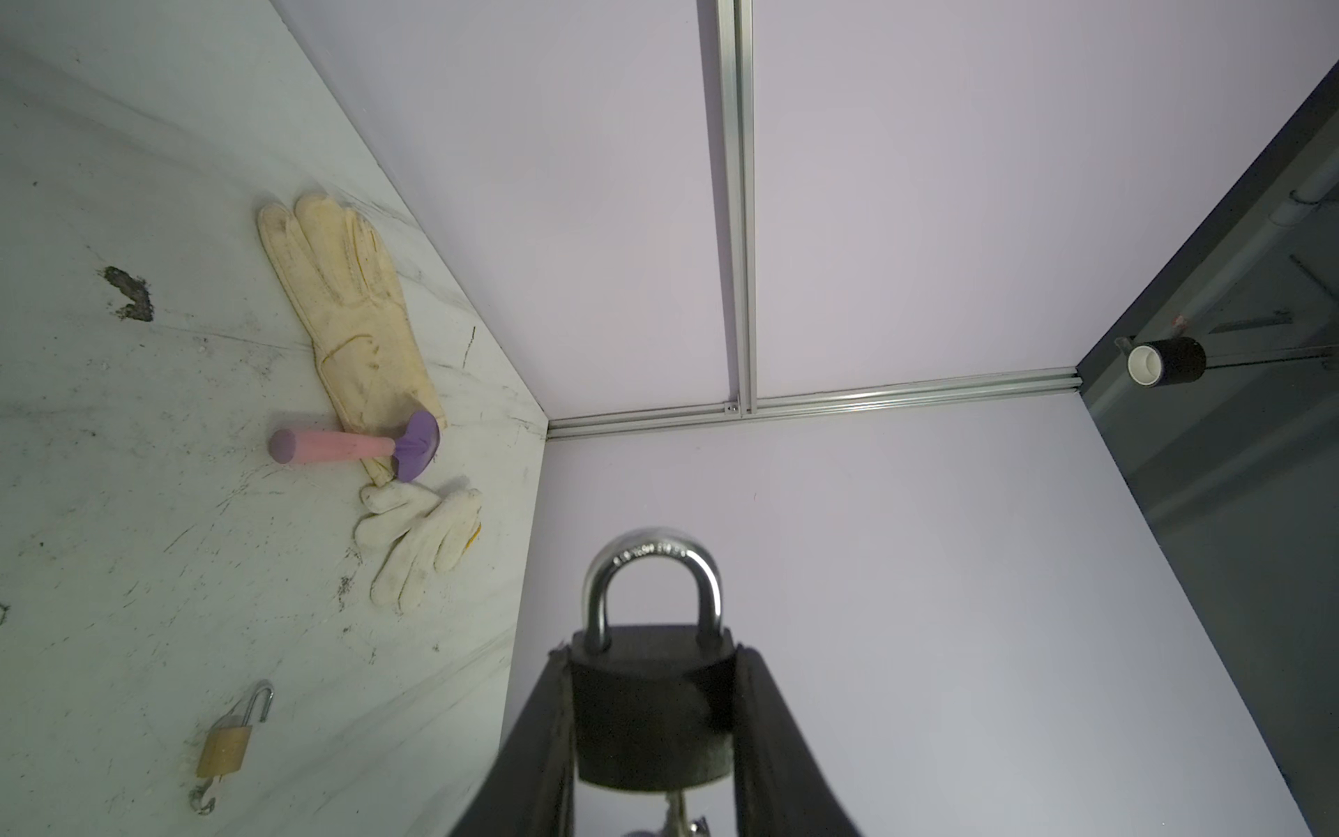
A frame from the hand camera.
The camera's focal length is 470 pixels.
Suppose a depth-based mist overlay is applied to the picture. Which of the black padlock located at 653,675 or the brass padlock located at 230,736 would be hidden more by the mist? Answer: the brass padlock
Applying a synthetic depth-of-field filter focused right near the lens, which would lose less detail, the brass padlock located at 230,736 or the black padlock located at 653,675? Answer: the black padlock
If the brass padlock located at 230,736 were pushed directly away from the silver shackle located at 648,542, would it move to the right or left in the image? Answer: left
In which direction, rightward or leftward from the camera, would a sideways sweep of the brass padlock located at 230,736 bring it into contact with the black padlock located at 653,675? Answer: rightward
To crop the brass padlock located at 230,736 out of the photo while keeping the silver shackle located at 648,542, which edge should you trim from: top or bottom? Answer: bottom
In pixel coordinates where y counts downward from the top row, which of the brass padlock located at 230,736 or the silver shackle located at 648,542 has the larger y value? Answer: the brass padlock
